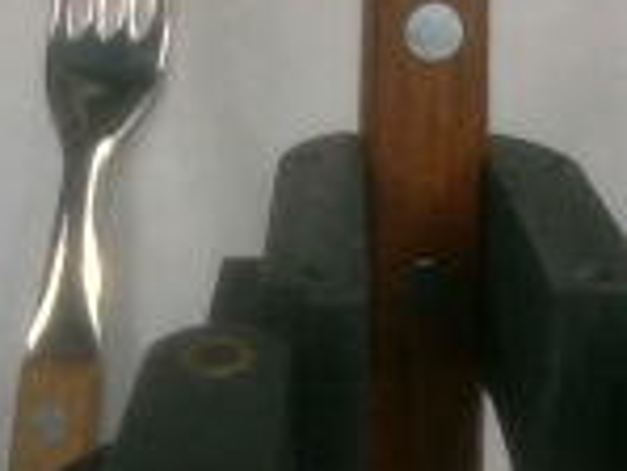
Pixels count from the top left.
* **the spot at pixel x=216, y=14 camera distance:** 184 mm
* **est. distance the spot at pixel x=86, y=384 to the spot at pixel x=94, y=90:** 58 mm
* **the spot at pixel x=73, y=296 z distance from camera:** 170 mm
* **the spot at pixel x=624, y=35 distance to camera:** 180 mm
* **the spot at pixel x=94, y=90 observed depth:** 180 mm
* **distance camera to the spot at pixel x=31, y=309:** 173 mm
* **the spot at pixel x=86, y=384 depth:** 159 mm
